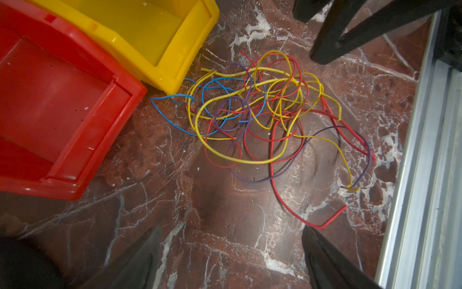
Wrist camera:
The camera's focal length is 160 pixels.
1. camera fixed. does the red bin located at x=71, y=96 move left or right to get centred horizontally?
right
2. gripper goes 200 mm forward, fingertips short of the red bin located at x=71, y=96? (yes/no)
No.
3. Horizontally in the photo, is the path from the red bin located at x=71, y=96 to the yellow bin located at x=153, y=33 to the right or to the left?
right
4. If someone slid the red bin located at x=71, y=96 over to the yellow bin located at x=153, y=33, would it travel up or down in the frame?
up
